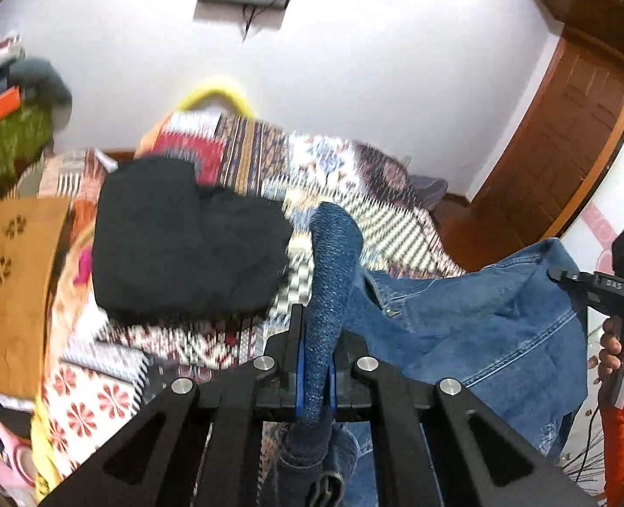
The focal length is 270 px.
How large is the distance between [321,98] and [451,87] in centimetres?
85.9

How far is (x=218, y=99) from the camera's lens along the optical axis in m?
1.088

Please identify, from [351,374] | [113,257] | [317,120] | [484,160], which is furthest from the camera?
[484,160]

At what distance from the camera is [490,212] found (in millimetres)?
1823

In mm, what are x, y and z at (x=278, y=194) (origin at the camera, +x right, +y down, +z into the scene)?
(-70, -121, 540)

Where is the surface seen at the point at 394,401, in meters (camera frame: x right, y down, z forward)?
(0.021, 0.039, 0.060)

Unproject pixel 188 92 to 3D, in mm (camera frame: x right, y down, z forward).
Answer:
(-613, -780, 1030)

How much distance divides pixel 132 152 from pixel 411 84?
143.7 centimetres

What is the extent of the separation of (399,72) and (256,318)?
1467mm

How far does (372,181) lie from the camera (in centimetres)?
68.8

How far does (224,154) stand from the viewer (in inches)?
20.79

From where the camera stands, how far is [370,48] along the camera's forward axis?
3.419 feet

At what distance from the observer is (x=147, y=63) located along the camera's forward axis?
32.73 inches

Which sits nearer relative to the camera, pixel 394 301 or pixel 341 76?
pixel 394 301

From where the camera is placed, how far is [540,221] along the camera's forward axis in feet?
4.491

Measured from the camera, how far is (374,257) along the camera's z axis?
1.569ft

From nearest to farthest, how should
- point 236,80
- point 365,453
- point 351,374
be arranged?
point 351,374 → point 365,453 → point 236,80

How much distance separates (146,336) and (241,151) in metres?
0.444

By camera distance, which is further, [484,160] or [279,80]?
[484,160]

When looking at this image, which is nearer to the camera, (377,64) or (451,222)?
(377,64)

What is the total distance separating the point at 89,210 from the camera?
55.4 cm

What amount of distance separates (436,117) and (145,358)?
6.075 ft
